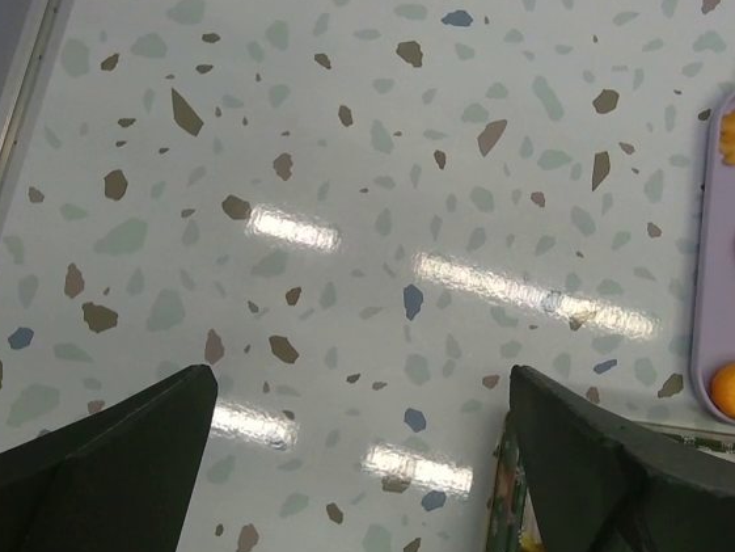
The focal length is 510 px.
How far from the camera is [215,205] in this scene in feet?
1.054

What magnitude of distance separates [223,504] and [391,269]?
177 millimetres

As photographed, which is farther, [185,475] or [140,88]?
[140,88]

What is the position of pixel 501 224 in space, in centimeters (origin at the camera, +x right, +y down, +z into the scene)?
(8.5, -3.2, 32.1)

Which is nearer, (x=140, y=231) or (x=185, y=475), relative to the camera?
(x=185, y=475)

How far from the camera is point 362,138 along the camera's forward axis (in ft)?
1.064

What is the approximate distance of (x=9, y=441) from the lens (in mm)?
312

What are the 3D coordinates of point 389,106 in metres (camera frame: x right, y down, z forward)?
(0.014, -0.107, 0.326)

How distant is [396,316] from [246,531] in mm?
160

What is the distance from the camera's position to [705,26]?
330 mm

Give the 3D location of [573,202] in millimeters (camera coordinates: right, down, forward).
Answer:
(132, -47, 323)

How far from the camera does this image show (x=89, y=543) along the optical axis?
85 millimetres

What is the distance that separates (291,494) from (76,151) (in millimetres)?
250

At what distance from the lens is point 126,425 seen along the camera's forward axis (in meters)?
0.098

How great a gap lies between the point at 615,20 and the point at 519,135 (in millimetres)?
102

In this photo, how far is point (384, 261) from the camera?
32.0 centimetres

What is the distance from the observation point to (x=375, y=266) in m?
0.319

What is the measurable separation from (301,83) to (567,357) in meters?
0.241

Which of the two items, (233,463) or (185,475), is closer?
(185,475)

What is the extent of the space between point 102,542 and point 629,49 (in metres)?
0.379

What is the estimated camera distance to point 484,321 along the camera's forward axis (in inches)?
12.50
